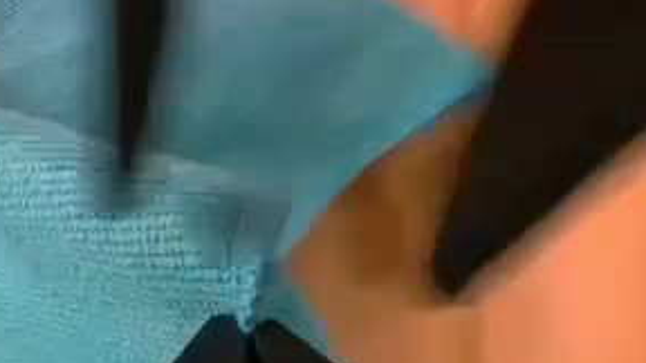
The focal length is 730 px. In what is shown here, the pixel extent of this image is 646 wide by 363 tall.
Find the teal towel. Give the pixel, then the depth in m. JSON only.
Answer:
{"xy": [216, 276], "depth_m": 0.156}

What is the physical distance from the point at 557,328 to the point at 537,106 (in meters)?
0.14

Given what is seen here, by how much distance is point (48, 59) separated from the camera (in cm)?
18.4

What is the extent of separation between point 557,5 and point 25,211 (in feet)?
0.39

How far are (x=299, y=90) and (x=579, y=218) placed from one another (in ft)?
0.30

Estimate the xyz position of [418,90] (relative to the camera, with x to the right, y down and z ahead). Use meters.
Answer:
(0.025, -0.025, 0.212)

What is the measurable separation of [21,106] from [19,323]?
57mm

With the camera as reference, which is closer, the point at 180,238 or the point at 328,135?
the point at 180,238

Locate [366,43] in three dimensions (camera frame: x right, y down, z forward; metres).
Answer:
(0.011, -0.038, 0.210)

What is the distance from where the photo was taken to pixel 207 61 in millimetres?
195

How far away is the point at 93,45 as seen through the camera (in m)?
0.19

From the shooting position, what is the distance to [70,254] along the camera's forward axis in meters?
0.16

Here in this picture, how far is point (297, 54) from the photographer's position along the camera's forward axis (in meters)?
0.20

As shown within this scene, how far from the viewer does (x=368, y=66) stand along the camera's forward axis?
20.9cm

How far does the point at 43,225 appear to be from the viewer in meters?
0.16

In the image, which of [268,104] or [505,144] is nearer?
[505,144]

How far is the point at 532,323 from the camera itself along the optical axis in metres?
0.22

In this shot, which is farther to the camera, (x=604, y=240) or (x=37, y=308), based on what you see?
(x=604, y=240)
